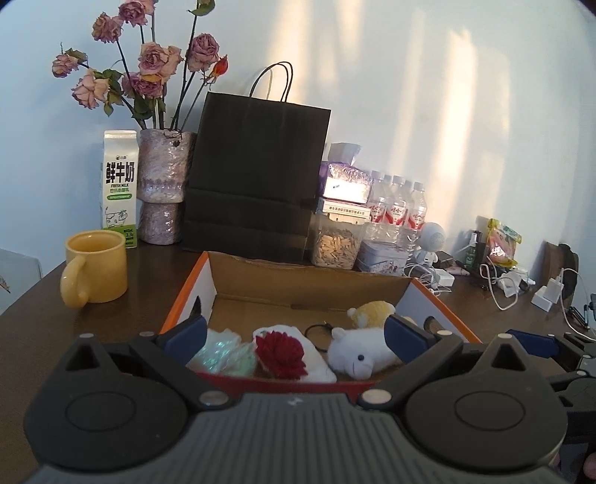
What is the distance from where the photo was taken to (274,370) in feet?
0.77

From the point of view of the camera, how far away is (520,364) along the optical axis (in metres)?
0.06

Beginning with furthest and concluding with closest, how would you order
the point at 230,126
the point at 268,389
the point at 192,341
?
the point at 230,126
the point at 268,389
the point at 192,341

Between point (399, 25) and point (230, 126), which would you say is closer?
point (230, 126)

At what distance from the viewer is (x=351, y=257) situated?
60.3 centimetres

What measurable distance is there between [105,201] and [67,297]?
250 millimetres

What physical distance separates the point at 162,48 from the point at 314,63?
1.205 feet

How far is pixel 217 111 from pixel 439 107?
586mm

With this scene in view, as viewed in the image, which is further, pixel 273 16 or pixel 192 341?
pixel 273 16

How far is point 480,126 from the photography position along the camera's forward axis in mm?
661

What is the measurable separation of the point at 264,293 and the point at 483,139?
0.80 m

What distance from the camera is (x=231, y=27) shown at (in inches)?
19.63

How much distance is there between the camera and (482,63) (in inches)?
23.21

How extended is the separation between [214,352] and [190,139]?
437 millimetres

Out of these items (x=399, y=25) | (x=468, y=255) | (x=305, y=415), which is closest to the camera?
(x=305, y=415)

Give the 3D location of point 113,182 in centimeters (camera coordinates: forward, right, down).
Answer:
(42.7, -34.3, -12.4)

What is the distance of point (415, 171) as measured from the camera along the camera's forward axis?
2.242 feet

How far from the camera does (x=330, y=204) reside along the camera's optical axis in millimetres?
521

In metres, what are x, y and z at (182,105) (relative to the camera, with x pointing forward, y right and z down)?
(0.521, -0.254, -0.319)

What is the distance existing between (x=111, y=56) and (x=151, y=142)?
0.35 metres

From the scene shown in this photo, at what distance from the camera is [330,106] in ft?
1.98

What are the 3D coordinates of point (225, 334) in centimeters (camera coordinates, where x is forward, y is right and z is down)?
(24.2, -6.5, 7.9)

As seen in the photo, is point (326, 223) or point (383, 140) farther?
point (383, 140)
